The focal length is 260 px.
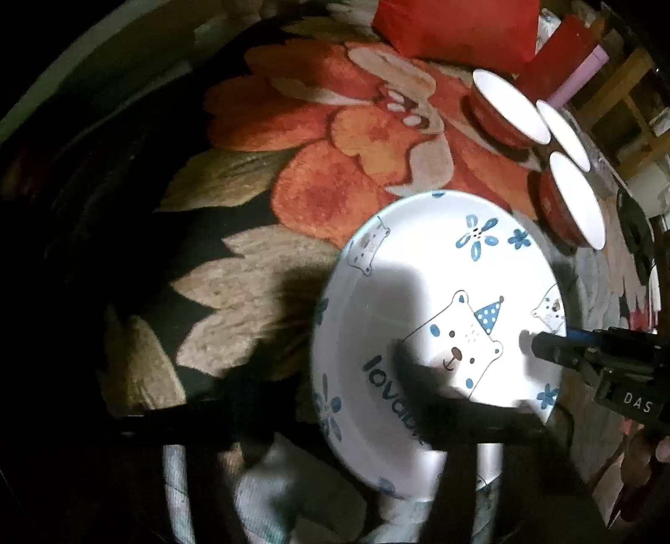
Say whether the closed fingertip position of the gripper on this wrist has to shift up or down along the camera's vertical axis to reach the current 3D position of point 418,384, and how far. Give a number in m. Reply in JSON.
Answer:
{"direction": "down", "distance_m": 0.030}

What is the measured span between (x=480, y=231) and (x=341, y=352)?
0.122m

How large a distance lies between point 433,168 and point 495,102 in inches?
6.37

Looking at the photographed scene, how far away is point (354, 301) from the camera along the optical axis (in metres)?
0.141

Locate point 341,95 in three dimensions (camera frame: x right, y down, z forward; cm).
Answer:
(0.8, -17.1, 19.6)

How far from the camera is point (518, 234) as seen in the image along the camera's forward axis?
0.148 metres

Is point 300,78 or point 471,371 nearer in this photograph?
point 471,371

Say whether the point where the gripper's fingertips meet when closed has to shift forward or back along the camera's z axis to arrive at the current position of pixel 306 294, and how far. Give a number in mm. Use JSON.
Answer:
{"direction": "forward", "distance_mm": 21}

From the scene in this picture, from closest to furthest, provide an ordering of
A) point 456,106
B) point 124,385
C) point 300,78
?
point 124,385 < point 300,78 < point 456,106

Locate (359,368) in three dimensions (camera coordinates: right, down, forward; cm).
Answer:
(1.4, 5.0, 13.6)

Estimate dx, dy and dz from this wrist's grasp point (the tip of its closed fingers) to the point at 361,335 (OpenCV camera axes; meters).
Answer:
(0.016, -0.003, 0.010)

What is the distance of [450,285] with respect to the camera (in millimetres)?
157

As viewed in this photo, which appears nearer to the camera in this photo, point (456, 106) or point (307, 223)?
point (307, 223)

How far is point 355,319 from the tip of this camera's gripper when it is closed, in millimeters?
20

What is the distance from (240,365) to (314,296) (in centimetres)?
6.0

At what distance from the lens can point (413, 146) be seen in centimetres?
19.2

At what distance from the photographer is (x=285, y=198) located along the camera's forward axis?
163 millimetres

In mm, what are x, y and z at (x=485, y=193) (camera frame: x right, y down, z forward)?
(137, -77, 194)

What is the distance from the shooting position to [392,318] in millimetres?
147

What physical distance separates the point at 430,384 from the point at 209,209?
0.183 meters

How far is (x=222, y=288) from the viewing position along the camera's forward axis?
14.5 cm

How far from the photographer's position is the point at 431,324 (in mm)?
151

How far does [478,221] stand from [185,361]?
0.678 ft

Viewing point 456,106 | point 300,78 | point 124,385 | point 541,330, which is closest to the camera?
point 124,385

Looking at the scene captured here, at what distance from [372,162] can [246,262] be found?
0.118 meters

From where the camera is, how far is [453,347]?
5.88 inches

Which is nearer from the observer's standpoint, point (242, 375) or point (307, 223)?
point (242, 375)
